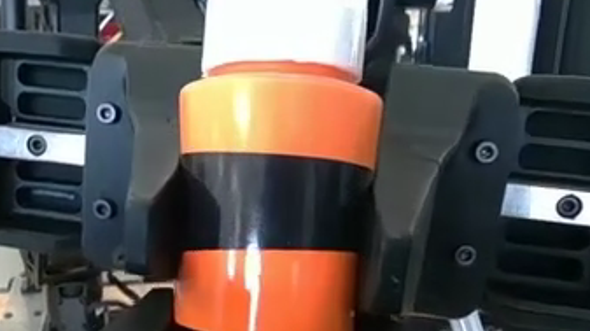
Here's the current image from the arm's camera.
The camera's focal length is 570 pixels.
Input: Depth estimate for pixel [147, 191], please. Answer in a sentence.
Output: From the viewpoint of this photo, pixel [147, 191] is 81 millimetres away.
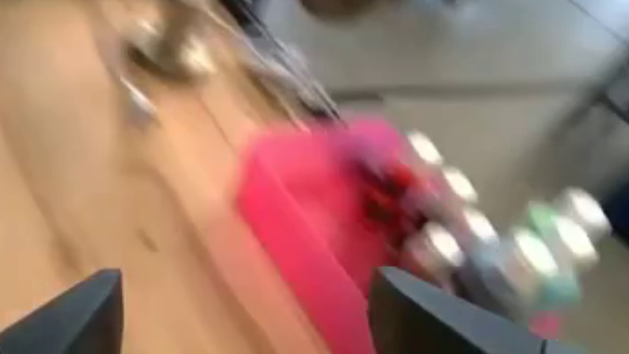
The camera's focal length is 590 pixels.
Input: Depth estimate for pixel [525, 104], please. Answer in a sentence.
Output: From the viewpoint of this photo, pixel [525, 104] is 3288 millimetres away.
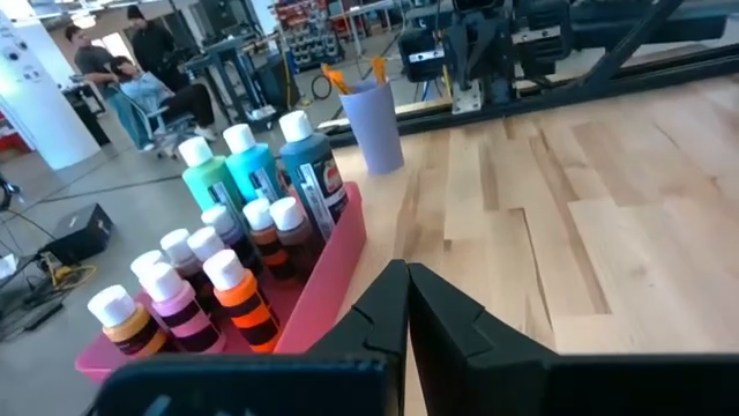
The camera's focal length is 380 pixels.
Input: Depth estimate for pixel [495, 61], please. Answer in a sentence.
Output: From the viewpoint of this photo, pixel [495, 61] is 431 millimetres away.
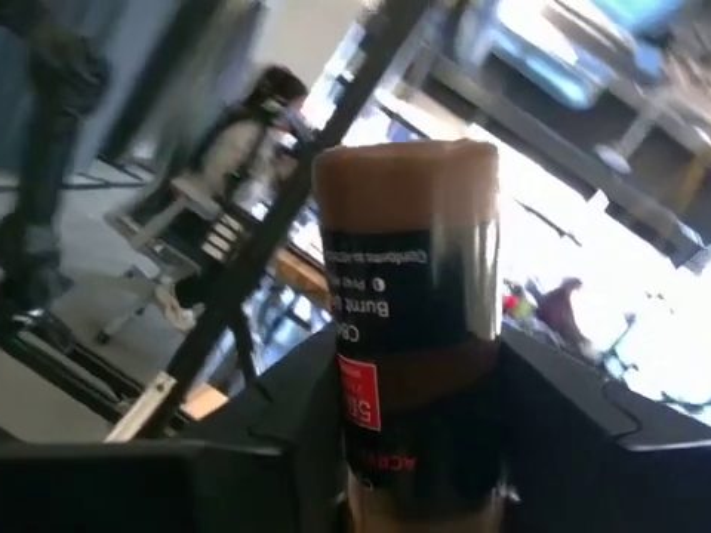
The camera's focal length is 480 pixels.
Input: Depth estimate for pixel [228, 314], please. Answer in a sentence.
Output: From the viewpoint of this photo, pixel [228, 314] is 593 millimetres away.
